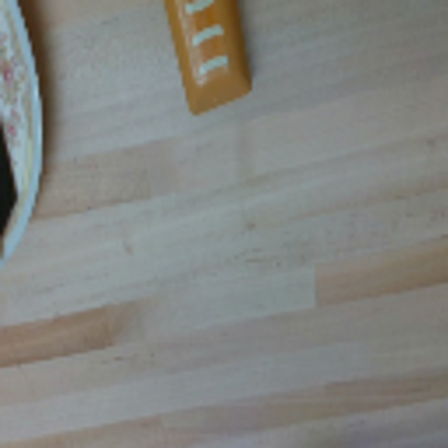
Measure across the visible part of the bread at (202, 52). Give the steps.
Real size ≈ 4.3 cm
Endpoints: (181, 57), (242, 43)
Size in pixels = √((242 - 181)² + (57 - 43)²) = 63 px
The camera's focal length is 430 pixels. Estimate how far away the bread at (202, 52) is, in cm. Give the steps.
Depth = focal length × real size / size in pixels = 430 × 4.3 / 63 = 29.3 cm
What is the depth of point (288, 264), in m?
0.38
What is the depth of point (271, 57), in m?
0.32
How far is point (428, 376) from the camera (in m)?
0.42
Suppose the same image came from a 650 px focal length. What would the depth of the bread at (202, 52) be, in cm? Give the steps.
Depth = focal length × real size / size in pixels = 650 × 4.3 / 63 = 44.4 cm
